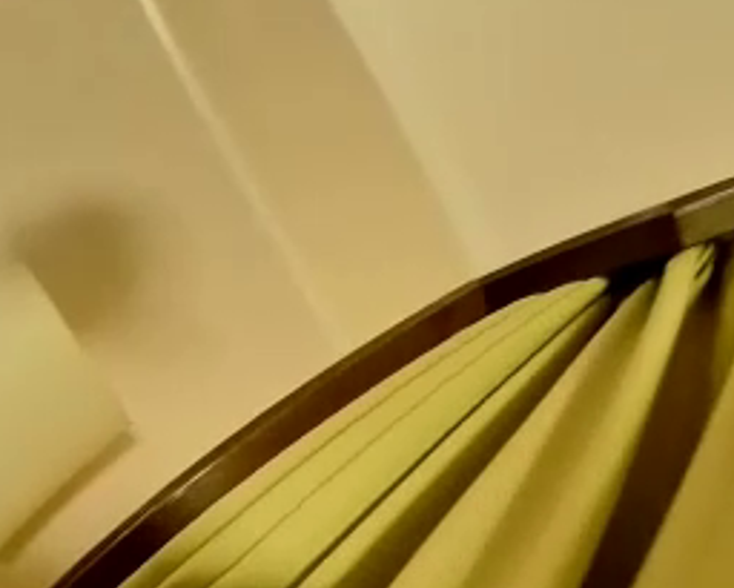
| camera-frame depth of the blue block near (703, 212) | not in frame |
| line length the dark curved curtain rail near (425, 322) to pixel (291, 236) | 73 cm |
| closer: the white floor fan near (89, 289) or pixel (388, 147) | white floor fan not found |
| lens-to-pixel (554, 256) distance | 63 cm |
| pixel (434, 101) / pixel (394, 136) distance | 18 cm |
